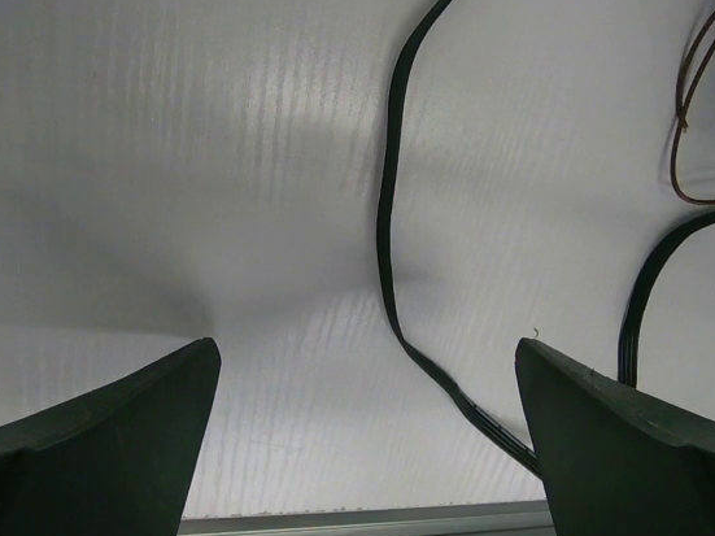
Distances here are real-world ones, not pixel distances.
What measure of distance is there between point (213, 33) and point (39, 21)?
0.038 m

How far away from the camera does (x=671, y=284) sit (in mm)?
213

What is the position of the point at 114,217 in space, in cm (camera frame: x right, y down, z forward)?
(-6.6, -1.3, 13.8)

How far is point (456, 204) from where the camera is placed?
0.170 m

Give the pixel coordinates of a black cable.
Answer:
(386, 231)

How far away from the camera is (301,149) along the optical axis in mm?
148

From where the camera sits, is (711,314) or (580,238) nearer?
(580,238)

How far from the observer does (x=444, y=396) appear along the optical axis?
0.195 meters

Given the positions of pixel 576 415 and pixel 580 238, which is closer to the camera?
pixel 576 415

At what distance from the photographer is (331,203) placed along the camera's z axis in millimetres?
156

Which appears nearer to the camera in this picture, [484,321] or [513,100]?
[513,100]

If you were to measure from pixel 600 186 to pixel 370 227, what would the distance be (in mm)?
90

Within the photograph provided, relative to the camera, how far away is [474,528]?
0.230 meters

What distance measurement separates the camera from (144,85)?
131 mm

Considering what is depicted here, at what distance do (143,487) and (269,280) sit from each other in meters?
0.071

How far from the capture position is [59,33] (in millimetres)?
122

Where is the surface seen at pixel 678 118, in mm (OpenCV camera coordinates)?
(117, -55, 187)

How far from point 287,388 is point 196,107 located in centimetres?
9.3
